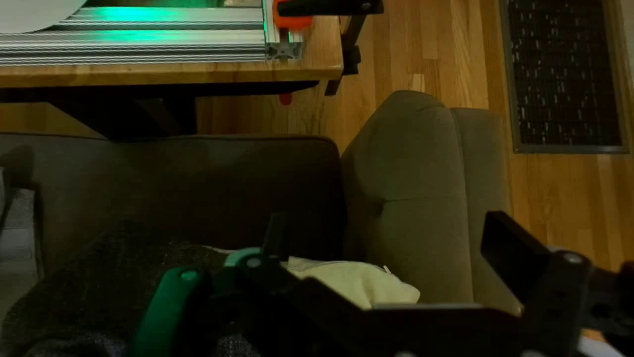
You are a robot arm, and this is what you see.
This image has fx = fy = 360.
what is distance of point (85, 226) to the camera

58.7 cm

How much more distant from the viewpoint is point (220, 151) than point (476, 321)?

55.9 cm

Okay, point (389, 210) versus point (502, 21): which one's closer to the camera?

point (389, 210)

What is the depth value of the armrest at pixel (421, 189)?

42.2 cm

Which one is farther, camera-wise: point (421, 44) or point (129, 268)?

point (421, 44)

